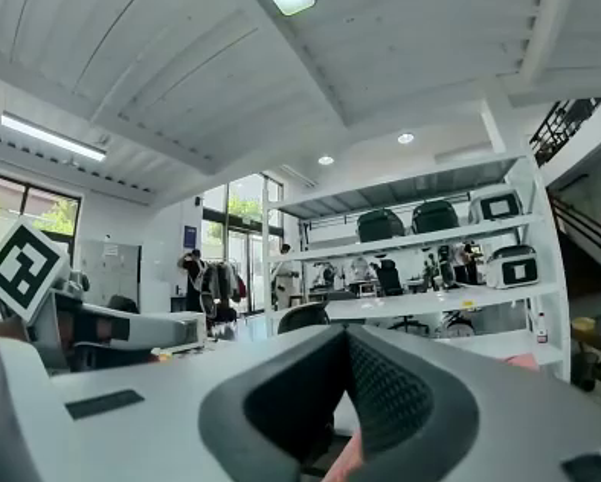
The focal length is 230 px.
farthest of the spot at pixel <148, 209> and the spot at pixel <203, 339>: the spot at pixel <148, 209>
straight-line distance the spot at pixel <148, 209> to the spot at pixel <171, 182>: 0.91 m
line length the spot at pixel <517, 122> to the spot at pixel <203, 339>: 3.13 m
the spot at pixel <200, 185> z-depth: 3.40 m
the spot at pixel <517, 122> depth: 1.20 m
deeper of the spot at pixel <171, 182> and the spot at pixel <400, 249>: the spot at pixel <171, 182>
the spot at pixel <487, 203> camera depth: 1.08 m
